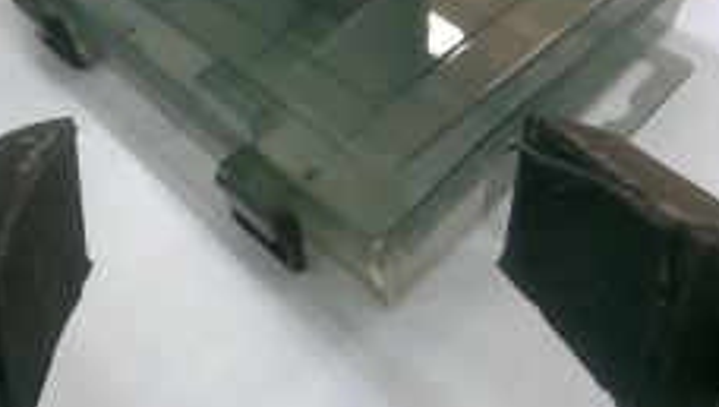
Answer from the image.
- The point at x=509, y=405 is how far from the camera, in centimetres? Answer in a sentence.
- From the viewpoint of this photo, the point at x=509, y=405 is 16.9 cm away.
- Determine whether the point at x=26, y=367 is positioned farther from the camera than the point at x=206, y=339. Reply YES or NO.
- NO
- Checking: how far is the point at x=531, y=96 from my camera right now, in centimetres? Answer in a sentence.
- The estimated depth of the point at x=531, y=96 from the camera is 16.3 cm.
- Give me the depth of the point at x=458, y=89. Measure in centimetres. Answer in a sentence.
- The z-distance from the camera to the point at x=458, y=89 is 16.7 cm.
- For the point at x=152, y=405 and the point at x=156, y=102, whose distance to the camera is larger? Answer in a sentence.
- Of the two, the point at x=152, y=405 and the point at x=156, y=102, the farther is the point at x=156, y=102.
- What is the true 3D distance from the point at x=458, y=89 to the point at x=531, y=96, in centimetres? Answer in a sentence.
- The distance from the point at x=458, y=89 to the point at x=531, y=96 is 1.6 cm.
